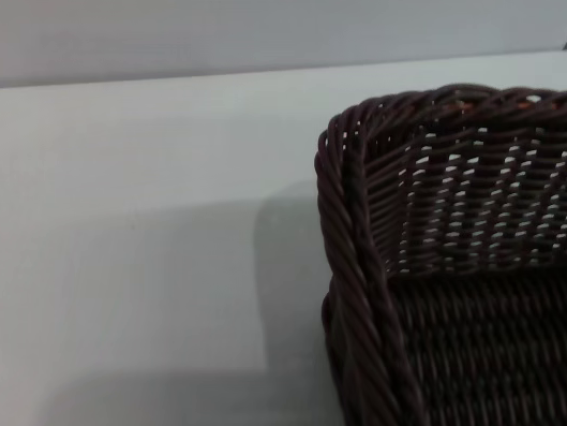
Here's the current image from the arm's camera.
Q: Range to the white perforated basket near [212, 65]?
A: The camera can't see the white perforated basket from here.
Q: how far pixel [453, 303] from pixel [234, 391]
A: About 5.0 inches, straight-line.
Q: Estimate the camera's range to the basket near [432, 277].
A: Somewhere near 14.3 inches.
